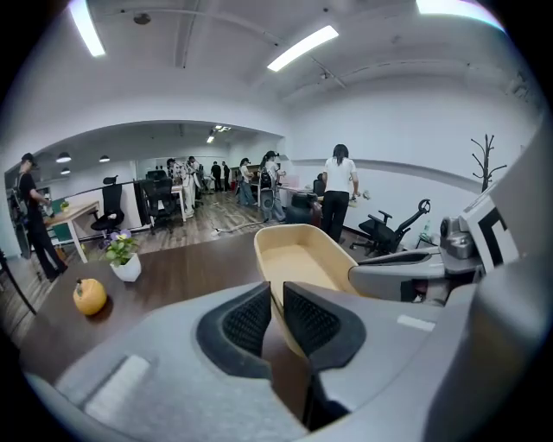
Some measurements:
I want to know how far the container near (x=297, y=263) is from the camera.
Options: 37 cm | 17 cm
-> 17 cm
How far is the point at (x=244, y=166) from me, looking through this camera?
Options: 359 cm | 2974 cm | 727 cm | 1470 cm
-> 359 cm
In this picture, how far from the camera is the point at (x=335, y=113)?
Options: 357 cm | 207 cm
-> 207 cm
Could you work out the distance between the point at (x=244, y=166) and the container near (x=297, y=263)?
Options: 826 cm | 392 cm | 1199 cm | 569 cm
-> 392 cm
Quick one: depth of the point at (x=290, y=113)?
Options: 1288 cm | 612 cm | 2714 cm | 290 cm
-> 290 cm
